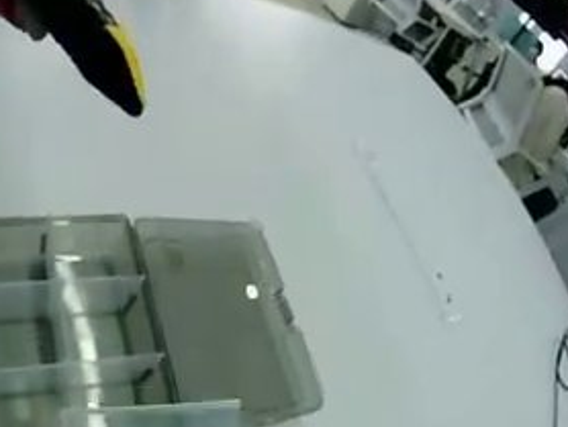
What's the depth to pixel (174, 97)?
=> Around 48.3 cm.
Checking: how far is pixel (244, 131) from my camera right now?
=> Estimated at 50.4 cm.
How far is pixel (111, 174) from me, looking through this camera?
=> 36.2 cm from the camera.
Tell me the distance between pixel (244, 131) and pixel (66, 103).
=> About 20.4 cm, straight-line.
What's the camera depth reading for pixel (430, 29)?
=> Looks like 330.7 cm.
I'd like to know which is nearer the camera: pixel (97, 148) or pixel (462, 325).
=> Should be pixel (97, 148).
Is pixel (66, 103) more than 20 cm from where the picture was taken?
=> yes
